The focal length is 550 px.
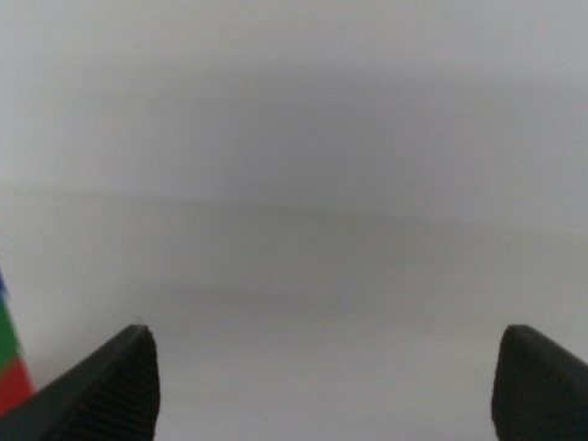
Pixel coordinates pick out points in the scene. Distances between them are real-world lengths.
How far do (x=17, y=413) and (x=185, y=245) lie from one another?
1.716 feet

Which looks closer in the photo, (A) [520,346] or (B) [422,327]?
(A) [520,346]

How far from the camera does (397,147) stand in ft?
2.02

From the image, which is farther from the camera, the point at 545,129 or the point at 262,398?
the point at 545,129

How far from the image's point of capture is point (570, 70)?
0.56 metres

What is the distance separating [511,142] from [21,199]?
56.4 cm

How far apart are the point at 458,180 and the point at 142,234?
35.9cm

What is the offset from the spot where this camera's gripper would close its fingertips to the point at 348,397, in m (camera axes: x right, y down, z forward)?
(0.033, 0.101, 0.296)

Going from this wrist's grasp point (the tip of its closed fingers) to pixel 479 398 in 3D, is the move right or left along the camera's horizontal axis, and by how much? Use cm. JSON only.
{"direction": "right", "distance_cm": 13.2}

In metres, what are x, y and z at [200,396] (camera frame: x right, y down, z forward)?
(-0.069, 0.129, 0.409)

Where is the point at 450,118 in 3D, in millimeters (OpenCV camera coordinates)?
(168, -110, 595)

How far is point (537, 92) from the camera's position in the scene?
57.2cm

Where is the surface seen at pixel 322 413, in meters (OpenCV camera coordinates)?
(0.021, 0.139, 0.402)

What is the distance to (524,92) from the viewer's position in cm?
57.4

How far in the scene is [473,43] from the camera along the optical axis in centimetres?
55.5

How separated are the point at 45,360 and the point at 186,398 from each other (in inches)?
4.87

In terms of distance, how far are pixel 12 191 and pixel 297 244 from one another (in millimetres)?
353

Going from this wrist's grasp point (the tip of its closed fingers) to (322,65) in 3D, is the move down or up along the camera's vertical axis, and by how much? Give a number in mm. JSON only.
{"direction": "up", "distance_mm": 195}

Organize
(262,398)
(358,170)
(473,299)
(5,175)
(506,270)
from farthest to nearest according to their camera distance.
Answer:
(5,175), (358,170), (506,270), (473,299), (262,398)

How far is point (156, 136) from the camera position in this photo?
2.168 ft

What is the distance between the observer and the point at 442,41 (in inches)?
21.88

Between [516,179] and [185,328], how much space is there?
1.288 ft

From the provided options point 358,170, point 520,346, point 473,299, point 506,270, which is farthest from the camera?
point 358,170

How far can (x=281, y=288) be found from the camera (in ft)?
1.75

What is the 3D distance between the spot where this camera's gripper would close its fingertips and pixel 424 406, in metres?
0.32

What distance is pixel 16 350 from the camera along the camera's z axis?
0.36 metres

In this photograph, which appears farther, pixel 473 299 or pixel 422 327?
pixel 473 299
